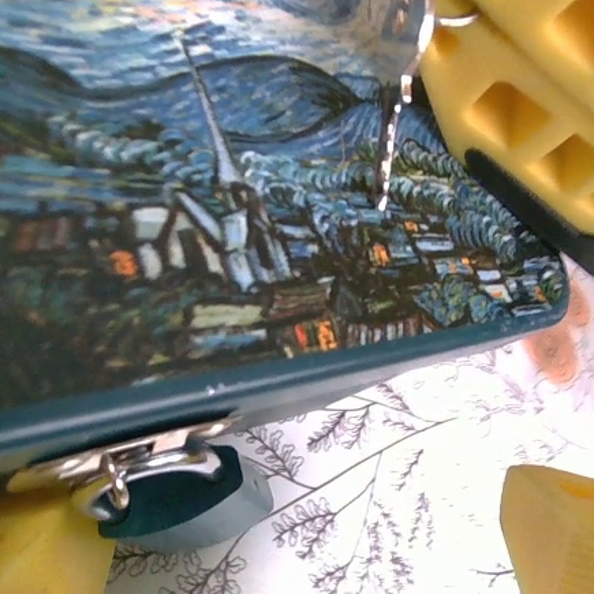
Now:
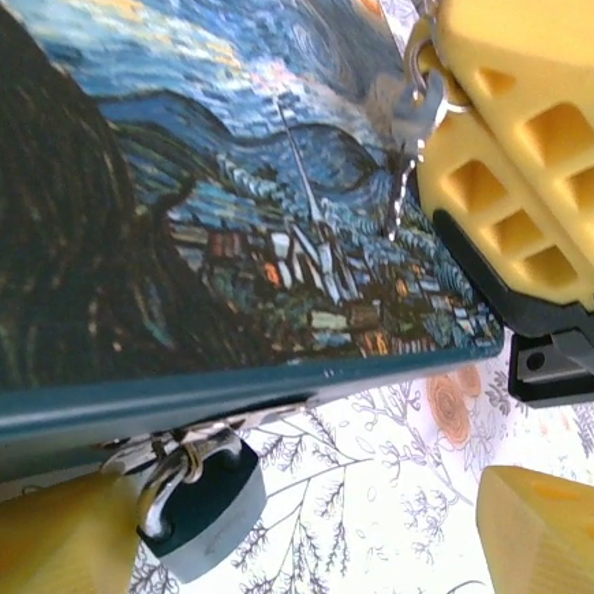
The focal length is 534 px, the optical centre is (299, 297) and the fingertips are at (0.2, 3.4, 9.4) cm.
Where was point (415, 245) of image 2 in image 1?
[416, 194]
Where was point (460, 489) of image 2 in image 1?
[569, 434]
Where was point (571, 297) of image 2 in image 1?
out of view
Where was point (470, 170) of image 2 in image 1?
[502, 95]
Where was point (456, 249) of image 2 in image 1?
[502, 193]
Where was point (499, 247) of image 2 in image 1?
[556, 185]
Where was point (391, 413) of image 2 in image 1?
[476, 362]
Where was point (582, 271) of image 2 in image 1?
out of view
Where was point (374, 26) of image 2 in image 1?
out of view
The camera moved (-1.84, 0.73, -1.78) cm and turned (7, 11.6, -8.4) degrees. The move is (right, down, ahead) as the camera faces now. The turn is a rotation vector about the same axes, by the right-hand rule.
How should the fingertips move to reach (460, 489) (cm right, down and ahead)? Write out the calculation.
Match in image 1: (569, 434)
Lens distortion: small
Without the rotation = (569, 434) rotated by (-7, -11.6, 8.4) degrees = (427, 523)
Parallax in y = 523 - 489 = 34 px
Pixels from centre = 523 - 297 = 226 px
Depth = (focal length × move down - pixels from centre × move ahead) / parallax = (534 × 0.73 - 226 × (-1.78)) / 34 = (389.82 - (-402.28)) / 34 = 792.1 / 34 = 23.3 cm
Right of the camera = (x - centre x) × depth / focal length = (460 - 299) × 23.3 / 534 = 7.0 cm
Down from the camera = (y - centre y) × depth / focal length = (489 - 297) × 23.3 / 534 = 8.4 cm
Offset = (right, down, depth) - fingertips = (7.0, 8.4, 23.3) - (0.2, 3.4, 9.4) = (6.8, 5.0, 13.9) cm
Between the fingers? no
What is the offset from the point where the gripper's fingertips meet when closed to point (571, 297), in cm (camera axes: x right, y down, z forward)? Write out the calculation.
Match in image 1: out of view, so can't triangulate
Depth ≈ 11.3 cm
Right of the camera = (x - centre x) × depth / focal length = (571 - 299) × 11.3 / 534 = 5.8 cm
Down from the camera = (y - centre y) × depth / focal length = (297 - 297) × 11.3 / 534 = 0.0 cm
Offset = (right, down, depth) - fingertips = (5.8, 0.0, 11.3) - (0.2, 3.4, 9.4) = (5.6, -3.4, 1.9) cm
Between the fingers? no
